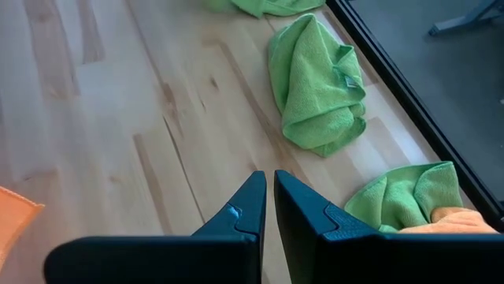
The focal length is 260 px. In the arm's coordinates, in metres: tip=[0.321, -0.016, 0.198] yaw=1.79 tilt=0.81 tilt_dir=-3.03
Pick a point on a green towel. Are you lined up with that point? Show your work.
Green towel: at (319, 94)
Where the gripper would land if lowered straight down: (238, 233)
Error right in the image ~ 0.099 m
Error up in the image ~ 0.173 m
Image right, in the arm's axes = (cos(yaw), sin(yaw)) = (cos(1.79), sin(1.79)) = (-0.217, 0.976)
Image up, in the arm's axes = (-sin(yaw), cos(yaw)) = (-0.976, -0.217)
Move = error right * image right + error up * image up = 0.099 * (-0.217, 0.976) + 0.173 * (-0.976, -0.217) = (-0.190, 0.059) m
Target = tip + move = (0.321, -0.016) + (-0.190, 0.059) = (0.131, 0.043) m
Distance to move = sqrt((-0.190)**2 + 0.059**2) = 0.199 m
Lined up (within 0.02 m)? 0.199 >= 0.02, so no
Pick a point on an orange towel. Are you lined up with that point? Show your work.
Orange towel: at (20, 210)
Where the gripper would land if lowered straight down: (238, 233)
Error right in the image ~ -0.210 m
Error up in the image ~ 0.011 m
Image right, in the arm's axes = (cos(yaw), sin(yaw)) = (cos(1.79), sin(1.79)) = (-0.217, 0.976)
Image up, in the arm's axes = (-sin(yaw), cos(yaw)) = (-0.976, -0.217)
Move = error right * image right + error up * image up = -0.210 * (-0.217, 0.976) + 0.011 * (-0.976, -0.217) = (0.035, -0.207) m
Target = tip + move = (0.321, -0.016) + (0.035, -0.207) = (0.356, -0.223) m
Distance to move = sqrt(0.035**2 + (-0.207)**2) = 0.210 m
Lined up (within 0.02 m)? 0.210 >= 0.02, so no
